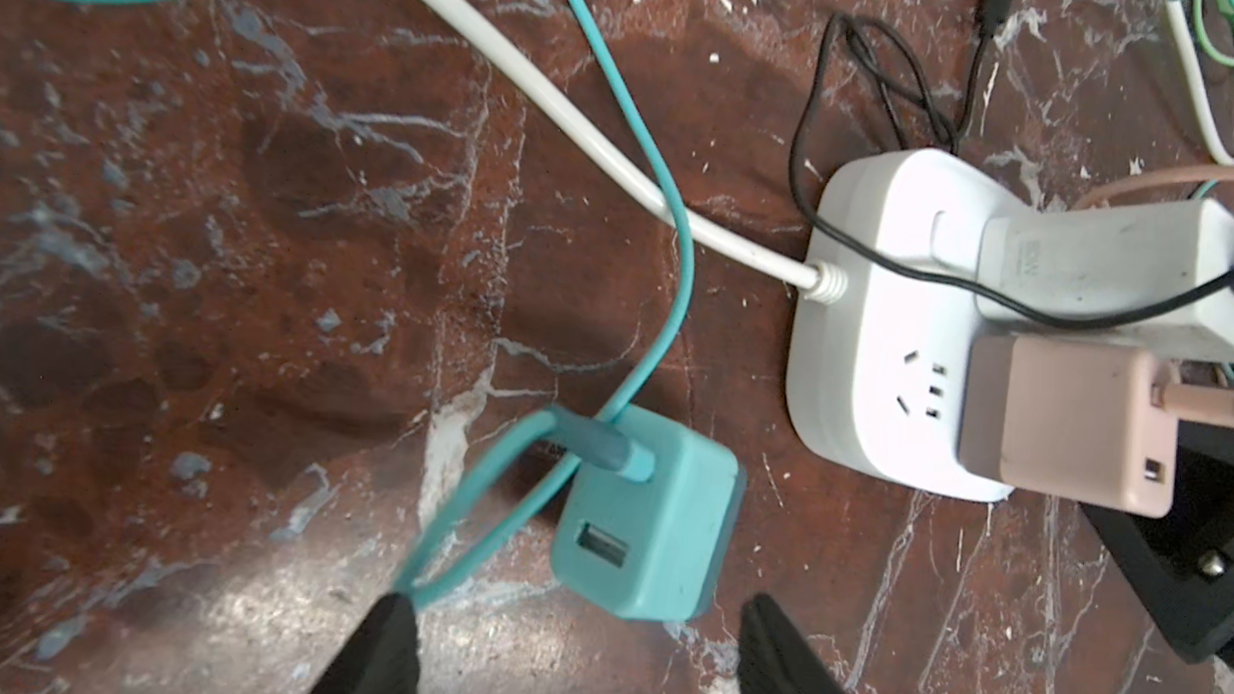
Is a rightward sweep from the image centre the one that risks meeting the white square socket block located at (878, 347)?
Answer:
yes
Taking error as where the robot ended minus where it should be, in image x increasing rightward: if it should be at the white square socket block located at (878, 347) but ended at the teal plug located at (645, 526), is the error negative or positive?
Answer:
negative
Discarding the one that sits higher in the picture, which of the teal plug or the white square socket block located at (878, 347) is kept?
Answer:
the teal plug
